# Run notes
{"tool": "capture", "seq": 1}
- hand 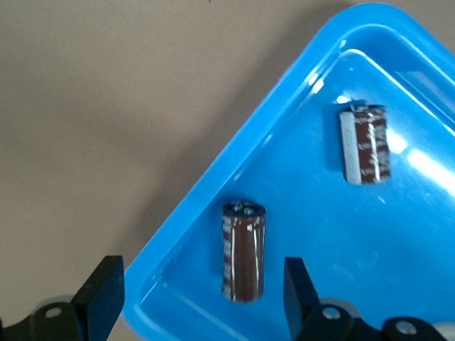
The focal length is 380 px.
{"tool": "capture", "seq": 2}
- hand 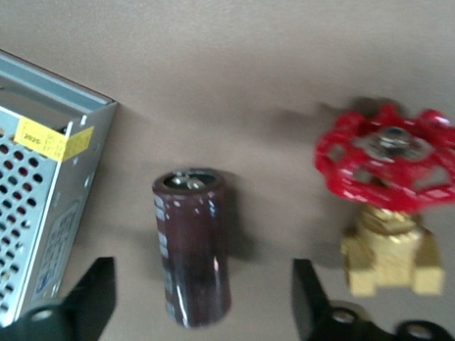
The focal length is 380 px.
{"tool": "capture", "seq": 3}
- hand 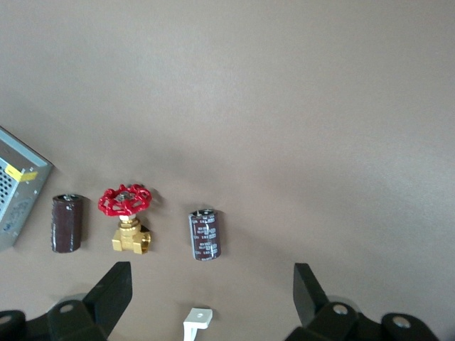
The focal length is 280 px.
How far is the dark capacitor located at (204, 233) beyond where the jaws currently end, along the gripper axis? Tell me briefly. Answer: About 11.0 cm.
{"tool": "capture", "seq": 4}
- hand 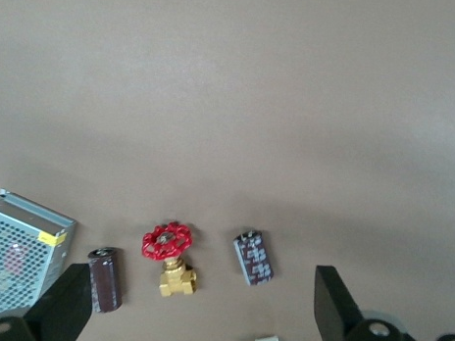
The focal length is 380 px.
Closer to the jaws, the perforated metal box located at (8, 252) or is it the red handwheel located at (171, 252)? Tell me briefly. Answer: That would be the red handwheel.
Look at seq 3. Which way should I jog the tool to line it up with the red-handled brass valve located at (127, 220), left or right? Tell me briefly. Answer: Should be left.
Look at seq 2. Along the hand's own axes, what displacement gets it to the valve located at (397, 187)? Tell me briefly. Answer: Roughly 6.0 cm right, 5.3 cm up and 4.9 cm back.
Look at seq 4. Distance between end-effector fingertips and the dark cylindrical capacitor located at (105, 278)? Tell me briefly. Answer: 27.6 cm, roughly.
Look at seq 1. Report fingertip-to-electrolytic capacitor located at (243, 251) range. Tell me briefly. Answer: 8.2 cm from the fingertips.
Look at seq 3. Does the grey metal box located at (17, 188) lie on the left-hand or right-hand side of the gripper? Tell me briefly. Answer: For the grey metal box located at (17, 188), it's left.
